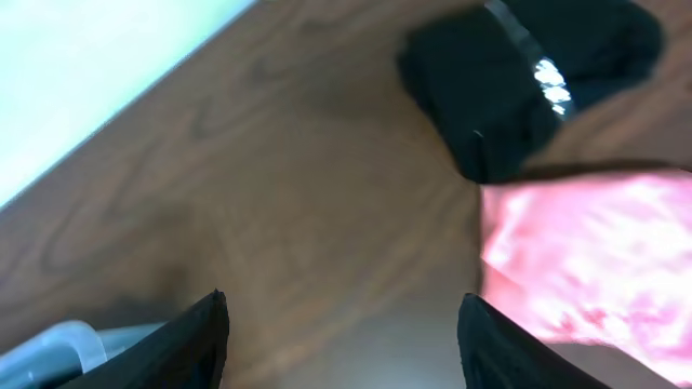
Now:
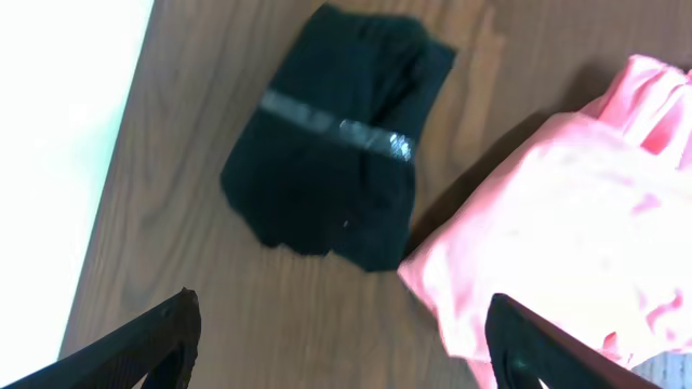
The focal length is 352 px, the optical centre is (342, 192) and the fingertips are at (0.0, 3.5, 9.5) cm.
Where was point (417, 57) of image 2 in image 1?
[640, 57]
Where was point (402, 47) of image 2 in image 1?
[638, 42]
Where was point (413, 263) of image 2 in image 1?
[505, 189]
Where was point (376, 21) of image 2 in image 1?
[635, 9]
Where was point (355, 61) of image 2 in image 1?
[594, 26]
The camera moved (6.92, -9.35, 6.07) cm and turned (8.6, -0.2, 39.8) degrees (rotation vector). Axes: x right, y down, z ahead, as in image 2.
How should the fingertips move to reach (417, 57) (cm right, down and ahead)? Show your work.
Match in image 1: (640, 57)
Lens distortion: small
With the camera's turn undone = (640, 57) rotated by (-8.6, 0.2, -39.8) degrees = (491, -34)
Parallax in y = -34 − 57 = -91 px
Pixels from centre = -34 − 192 = -226 px
Depth = (focal length × move down − pixels from centre × move ahead) ÷ parallax = (352 × (-9.35) − (-226) × 6.07) ÷ (-91) = (-3291.2 − (-1371.82)) ÷ (-91) = -1919.38 ÷ (-91) = 21.1 cm
Right of the camera = (x − centre x) × depth ÷ focal length = (417 − 342) × 21.1 ÷ 352 = 4.5 cm
Down from the camera = (y − centre y) × depth ÷ focal length = (57 − 192) × 21.1 ÷ 352 = -8.1 cm
From the fingertips = (right, down, depth) − fingertips = (4.5, -8.1, 21.1) − (0.0, 3.5, 9.5) = (4.5, -11.6, 11.6) cm
Is that point where the fingertips would close? no
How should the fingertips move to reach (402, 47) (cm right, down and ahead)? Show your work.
Match in image 1: (638, 42)
Lens distortion: small
With the camera's turn undone = (638, 42) rotated by (-8.6, 0.2, -39.8) degrees = (481, -42)
Parallax in y = -42 − 47 = -89 px
Pixels from centre = -42 − 192 = -234 px
Depth = (focal length × move down − pixels from centre × move ahead) ÷ parallax = (352 × (-9.35) − (-234) × 6.07) ÷ (-89) = (-3291.2 − (-1420.38)) ÷ (-89) = -1870.82 ÷ (-89) = 21.0 cm
Right of the camera ≈ 3.6 cm
Down from the camera ≈ -8.8 cm
From the fingertips = (right, down, depth) − fingertips = (3.6, -8.8, 21.0) − (0.0, 3.5, 9.5) = (3.6, -12.3, 11.5) cm
Is that point where the fingertips would close? no
